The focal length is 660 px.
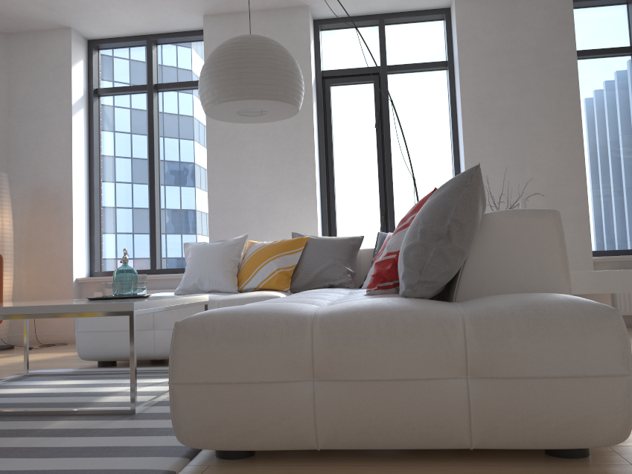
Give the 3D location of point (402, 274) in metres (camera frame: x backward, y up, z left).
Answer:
(-2.16, -0.12, -0.28)

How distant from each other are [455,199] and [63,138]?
5015 mm

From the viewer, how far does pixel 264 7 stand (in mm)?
5991

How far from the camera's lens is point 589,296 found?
2.85 meters

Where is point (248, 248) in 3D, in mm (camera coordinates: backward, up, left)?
(-4876, -82, 502)

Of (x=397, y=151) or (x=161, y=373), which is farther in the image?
(x=397, y=151)

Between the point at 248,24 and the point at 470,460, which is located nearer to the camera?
the point at 470,460

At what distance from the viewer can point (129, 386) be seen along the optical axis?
327 centimetres

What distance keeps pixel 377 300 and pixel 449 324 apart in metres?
0.26

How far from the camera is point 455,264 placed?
84.9 inches

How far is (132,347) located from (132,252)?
13.4 feet

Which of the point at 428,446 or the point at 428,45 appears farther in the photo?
the point at 428,45

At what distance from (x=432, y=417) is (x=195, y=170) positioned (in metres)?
5.09

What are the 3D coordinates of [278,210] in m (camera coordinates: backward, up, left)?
(-5.91, 0.23, 0.34)

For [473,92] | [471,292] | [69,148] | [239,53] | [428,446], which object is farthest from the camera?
[69,148]

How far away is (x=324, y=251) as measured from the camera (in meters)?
4.70

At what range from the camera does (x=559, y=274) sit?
7.40ft

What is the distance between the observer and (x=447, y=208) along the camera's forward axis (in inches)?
84.2

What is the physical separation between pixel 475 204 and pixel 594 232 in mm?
4410

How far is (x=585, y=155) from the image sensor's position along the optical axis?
6097mm

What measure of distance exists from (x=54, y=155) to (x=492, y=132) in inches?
159

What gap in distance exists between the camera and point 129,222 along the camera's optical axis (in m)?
6.54

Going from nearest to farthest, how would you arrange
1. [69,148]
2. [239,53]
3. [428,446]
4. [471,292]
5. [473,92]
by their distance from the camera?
[428,446] → [471,292] → [239,53] → [473,92] → [69,148]
